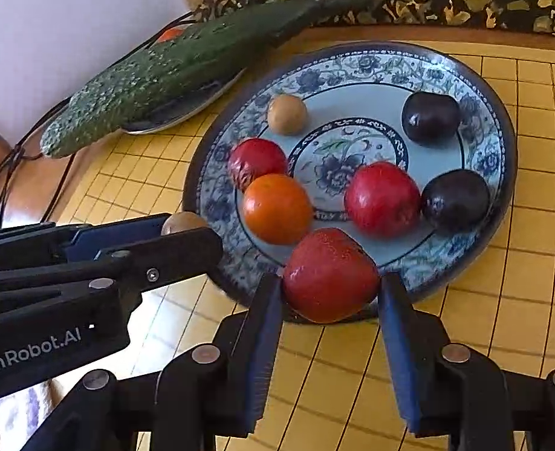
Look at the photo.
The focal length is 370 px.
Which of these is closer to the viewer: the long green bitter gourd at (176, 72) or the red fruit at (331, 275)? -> red fruit
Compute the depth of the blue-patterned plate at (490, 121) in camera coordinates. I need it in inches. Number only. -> 6
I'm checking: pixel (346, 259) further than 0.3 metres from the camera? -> no
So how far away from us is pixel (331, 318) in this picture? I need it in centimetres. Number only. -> 12
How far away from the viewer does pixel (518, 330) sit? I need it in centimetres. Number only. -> 12
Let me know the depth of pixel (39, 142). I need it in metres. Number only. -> 0.41
